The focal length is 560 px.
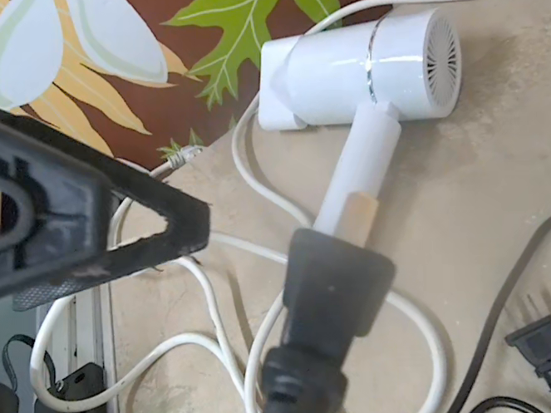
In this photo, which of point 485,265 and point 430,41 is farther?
point 430,41

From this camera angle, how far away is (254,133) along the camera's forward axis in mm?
514

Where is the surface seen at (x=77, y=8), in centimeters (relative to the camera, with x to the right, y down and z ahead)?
(-16.9, -15.5, 48.6)

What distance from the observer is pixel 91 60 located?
517mm

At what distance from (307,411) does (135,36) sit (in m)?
0.482

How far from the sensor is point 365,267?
3.68 inches

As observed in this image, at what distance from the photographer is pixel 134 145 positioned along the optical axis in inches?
23.16

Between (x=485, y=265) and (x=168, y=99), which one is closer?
(x=485, y=265)

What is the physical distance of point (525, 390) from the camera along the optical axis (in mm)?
288

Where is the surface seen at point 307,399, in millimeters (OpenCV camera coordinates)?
(5, 29, 86)

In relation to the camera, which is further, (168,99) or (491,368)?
(168,99)

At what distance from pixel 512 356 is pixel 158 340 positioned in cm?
26.4

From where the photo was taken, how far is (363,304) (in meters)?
0.093

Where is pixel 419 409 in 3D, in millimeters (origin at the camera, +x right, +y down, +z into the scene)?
(80, 107, 309)

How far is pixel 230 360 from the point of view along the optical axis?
37.1 cm

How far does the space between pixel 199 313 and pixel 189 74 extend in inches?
9.24

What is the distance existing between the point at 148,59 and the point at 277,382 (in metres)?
0.486

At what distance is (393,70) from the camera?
1.245 ft

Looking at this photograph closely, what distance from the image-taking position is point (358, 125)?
1.281 ft

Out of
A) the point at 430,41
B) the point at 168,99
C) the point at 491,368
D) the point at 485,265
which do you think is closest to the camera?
the point at 491,368

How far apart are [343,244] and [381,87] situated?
1.016 feet

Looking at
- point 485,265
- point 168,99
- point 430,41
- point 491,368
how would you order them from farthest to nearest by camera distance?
point 168,99 → point 430,41 → point 485,265 → point 491,368

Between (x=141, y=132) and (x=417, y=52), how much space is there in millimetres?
313
